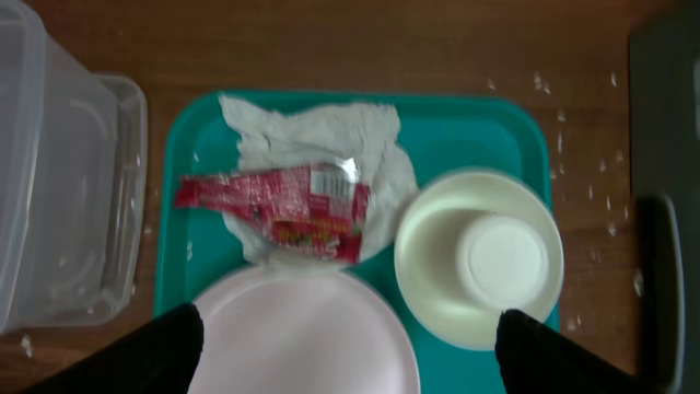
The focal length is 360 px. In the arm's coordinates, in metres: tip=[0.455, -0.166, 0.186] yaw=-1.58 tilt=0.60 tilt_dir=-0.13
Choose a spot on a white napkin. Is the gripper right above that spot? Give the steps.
White napkin: at (331, 132)
Where the gripper would land: (330, 276)
Error right in the picture ≈ -0.001 m
Error up in the picture ≈ 0.105 m
Picture right, in the arm's axes = (cos(yaw), sin(yaw)) = (cos(-1.58), sin(-1.58)) = (-0.009, -1.000)
Picture up, in the arm's axes = (-sin(yaw), cos(yaw)) = (1.000, -0.009)
Move = error right × picture right + error up × picture up = -0.001 × (-0.009, -1.000) + 0.105 × (1.000, -0.009) = (0.105, 0.000) m
Goal = tip + move = (0.455, -0.166) + (0.105, 0.000) = (0.560, -0.166) m
Distance to move = √(0.105² + 0.000²) = 0.105 m
Lined up (within 0.02 m)? 0.105 ≥ 0.02, so no
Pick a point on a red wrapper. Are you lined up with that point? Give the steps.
Red wrapper: at (300, 203)
Where the gripper would land: (330, 276)
Error right in the picture ≈ -0.022 m
Error up in the picture ≈ 0.051 m
Picture right, in the arm's axes = (cos(yaw), sin(yaw)) = (cos(-1.58), sin(-1.58)) = (-0.009, -1.000)
Picture up, in the arm's axes = (-sin(yaw), cos(yaw)) = (1.000, -0.009)
Move = error right × picture right + error up × picture up = -0.022 × (-0.009, -1.000) + 0.051 × (1.000, -0.009) = (0.051, 0.022) m
Goal = tip + move = (0.455, -0.166) + (0.051, 0.022) = (0.506, -0.144) m
Distance to move = √(0.051² + 0.022²) = 0.056 m
Lined up (within 0.02 m)? 0.056 ≥ 0.02, so no
